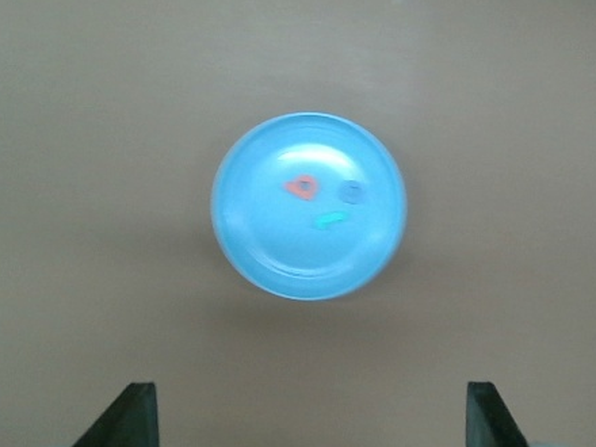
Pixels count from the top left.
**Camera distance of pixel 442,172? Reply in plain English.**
Pixel 442,172 appears at a camera distance of 563mm.

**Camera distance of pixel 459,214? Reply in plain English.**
Pixel 459,214 appears at a camera distance of 569mm.

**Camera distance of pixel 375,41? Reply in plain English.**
Pixel 375,41 appears at a camera distance of 544mm.

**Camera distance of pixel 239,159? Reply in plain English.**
Pixel 239,159 appears at a camera distance of 549mm.

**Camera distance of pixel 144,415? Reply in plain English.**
Pixel 144,415 appears at a camera distance of 148mm.

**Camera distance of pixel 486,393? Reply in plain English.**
Pixel 486,393 appears at a camera distance of 136mm.

